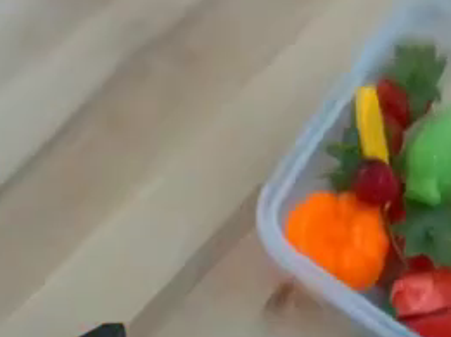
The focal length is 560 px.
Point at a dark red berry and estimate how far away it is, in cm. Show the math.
Position in the image: (391, 95)
Opposite edges: (377, 85), (412, 120)
Span in the image = sqrt((412 - 377)^2 + (120 - 85)^2) = 49 px
True span: about 2.6 cm
Depth = focal length * true span / span in the image = 560 * 2.6 / 49 = 29.7 cm
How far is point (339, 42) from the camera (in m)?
0.34
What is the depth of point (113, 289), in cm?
27.5
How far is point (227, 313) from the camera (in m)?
0.28
